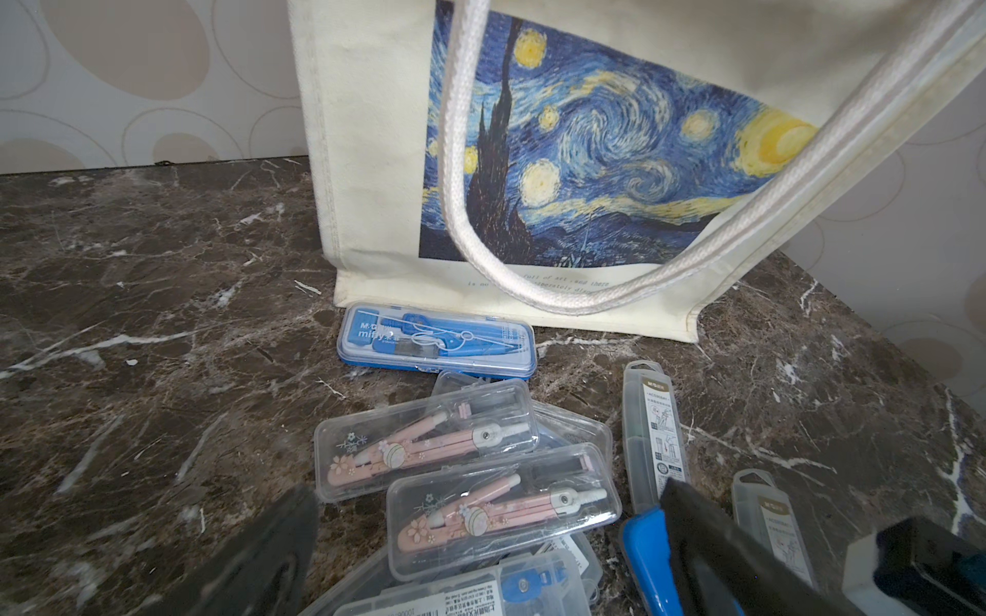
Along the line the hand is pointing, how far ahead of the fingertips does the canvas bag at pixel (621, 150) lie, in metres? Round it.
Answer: 0.18 m.
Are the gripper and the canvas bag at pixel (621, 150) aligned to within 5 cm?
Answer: No.
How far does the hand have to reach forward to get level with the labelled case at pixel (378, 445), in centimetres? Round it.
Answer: 9 cm.
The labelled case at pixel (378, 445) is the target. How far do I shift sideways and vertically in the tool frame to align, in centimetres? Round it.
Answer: Left: 7 cm, then down: 8 cm.
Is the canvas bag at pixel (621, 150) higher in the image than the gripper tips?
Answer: Yes.
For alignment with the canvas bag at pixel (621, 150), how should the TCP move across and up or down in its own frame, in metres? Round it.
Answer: Right: 0.09 m, then up: 0.07 m.
